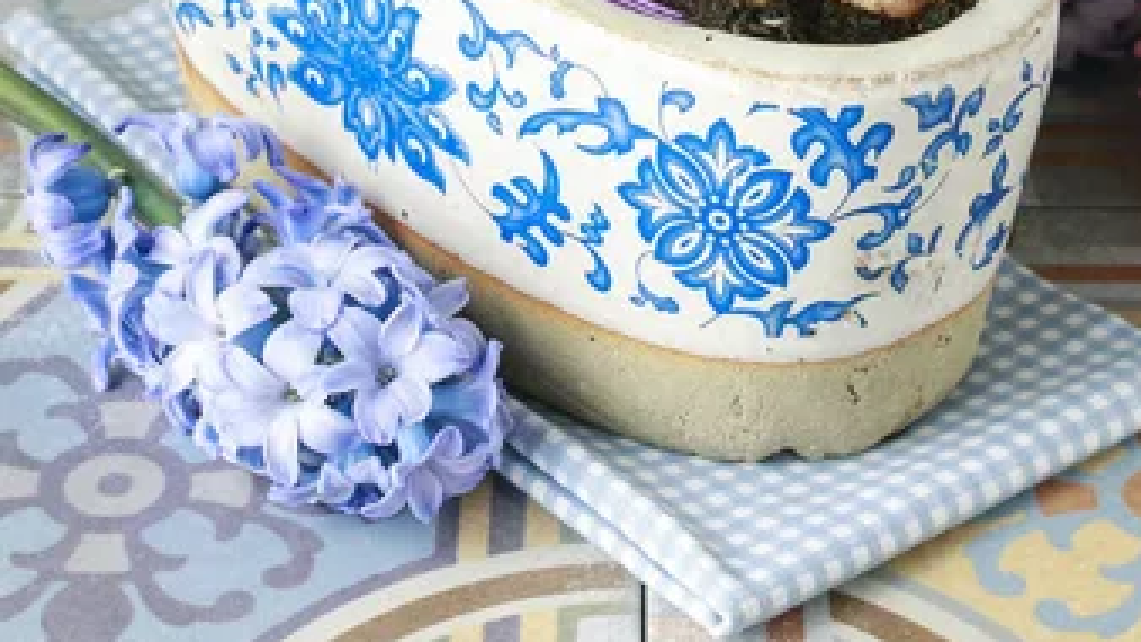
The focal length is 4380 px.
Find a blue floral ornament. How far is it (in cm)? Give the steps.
Location: (278, 322)
Edge pixels: (32, 146), (487, 471)
Size in pixels = √((487 − 32)² + (471 − 146)²) = 559 px
Actual size ≈ 14.2 cm
Distance from the camera = focal length × actual size / size in pixels = 4380 × 14.2 / 559 = 111.3 cm
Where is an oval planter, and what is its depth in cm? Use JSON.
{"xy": [609, 133], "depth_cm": 110.4}
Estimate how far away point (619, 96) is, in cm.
109.9
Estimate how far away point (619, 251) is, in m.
1.117
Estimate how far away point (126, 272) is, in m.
1.136
